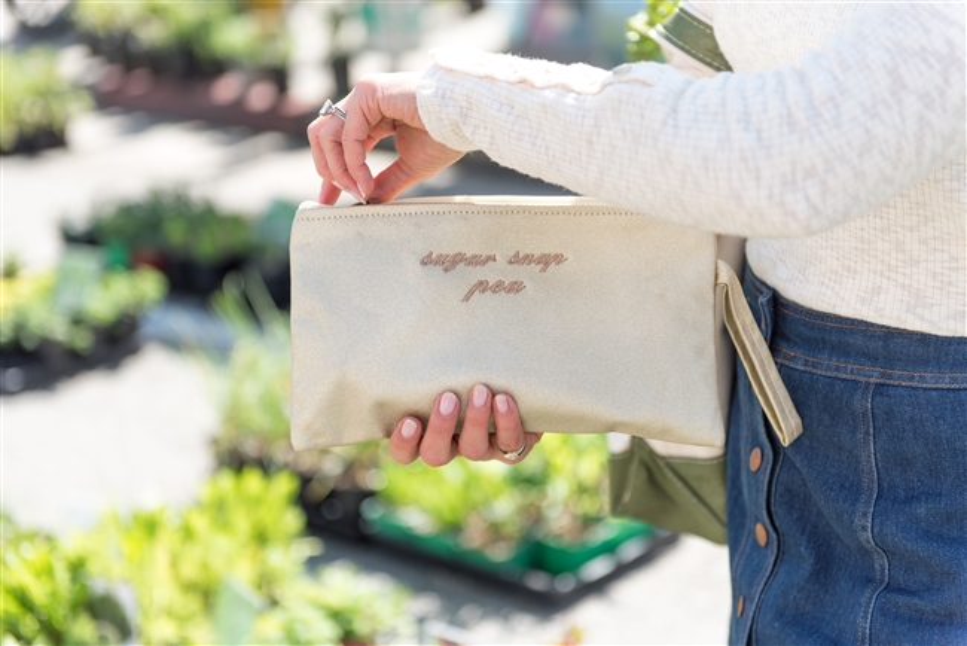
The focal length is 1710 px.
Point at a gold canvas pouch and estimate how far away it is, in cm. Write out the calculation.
Location: (513, 317)
Opposite edges: (295, 304), (759, 335)
Span in pixels = √((759 - 295)² + (335 - 304)²) = 465 px
Physical span ≈ 25.0 cm
Depth = focal length · physical span / span in pixels = 1710 · 25.0 / 465 = 91.9 cm
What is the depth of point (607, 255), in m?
0.914
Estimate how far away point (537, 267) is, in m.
0.917
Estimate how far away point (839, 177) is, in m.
0.772
